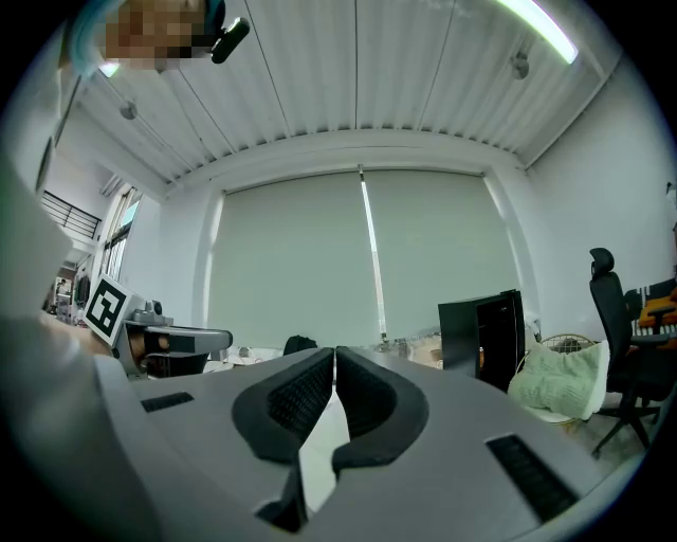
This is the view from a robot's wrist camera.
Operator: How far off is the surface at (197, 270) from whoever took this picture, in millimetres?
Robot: Close to 1316 millimetres.
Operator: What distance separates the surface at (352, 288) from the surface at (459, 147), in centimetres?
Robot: About 215.9 centimetres apart.
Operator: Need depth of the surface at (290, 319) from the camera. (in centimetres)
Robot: Estimated at 131.8 centimetres.
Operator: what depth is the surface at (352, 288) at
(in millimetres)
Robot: It's roughly 1352 millimetres from the lens.
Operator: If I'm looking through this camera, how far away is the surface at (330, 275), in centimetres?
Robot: Approximately 139.0 centimetres.
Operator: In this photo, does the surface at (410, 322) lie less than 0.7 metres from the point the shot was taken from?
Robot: No
